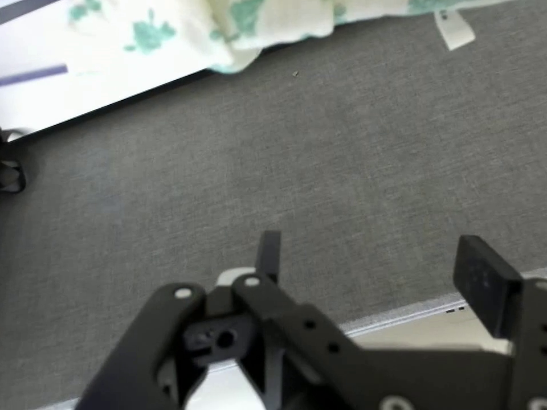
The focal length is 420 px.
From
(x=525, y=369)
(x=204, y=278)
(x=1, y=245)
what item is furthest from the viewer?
(x=1, y=245)

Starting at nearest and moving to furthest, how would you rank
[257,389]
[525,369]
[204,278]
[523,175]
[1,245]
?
1. [525,369]
2. [257,389]
3. [523,175]
4. [204,278]
5. [1,245]

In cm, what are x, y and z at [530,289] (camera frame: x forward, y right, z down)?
(11.6, 7.3, 2.4)

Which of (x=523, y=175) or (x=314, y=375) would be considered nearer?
(x=314, y=375)

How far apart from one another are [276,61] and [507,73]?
31.6 centimetres

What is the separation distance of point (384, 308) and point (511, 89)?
0.30 metres

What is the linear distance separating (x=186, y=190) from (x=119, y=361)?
0.50m

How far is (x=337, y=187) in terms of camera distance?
504mm

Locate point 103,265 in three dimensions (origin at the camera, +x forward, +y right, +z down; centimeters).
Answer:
(56.4, -22.3, 8.0)

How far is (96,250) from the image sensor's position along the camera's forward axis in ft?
1.90

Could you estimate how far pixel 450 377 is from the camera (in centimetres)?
8.5

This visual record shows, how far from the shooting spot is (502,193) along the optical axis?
0.43 metres

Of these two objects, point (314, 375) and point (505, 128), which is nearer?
point (314, 375)

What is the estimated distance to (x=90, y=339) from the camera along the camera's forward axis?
517mm

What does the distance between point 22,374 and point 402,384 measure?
58.2 cm

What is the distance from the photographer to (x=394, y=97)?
53.5cm

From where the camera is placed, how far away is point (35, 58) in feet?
1.90

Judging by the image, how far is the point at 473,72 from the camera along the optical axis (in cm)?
51.4

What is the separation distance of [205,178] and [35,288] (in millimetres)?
273

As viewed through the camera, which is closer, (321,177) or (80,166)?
(321,177)

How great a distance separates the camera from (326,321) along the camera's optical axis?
0.10 metres

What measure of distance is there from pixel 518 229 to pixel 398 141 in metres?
0.17

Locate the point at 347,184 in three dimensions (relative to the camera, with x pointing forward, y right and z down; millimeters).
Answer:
(500, 89, -24)
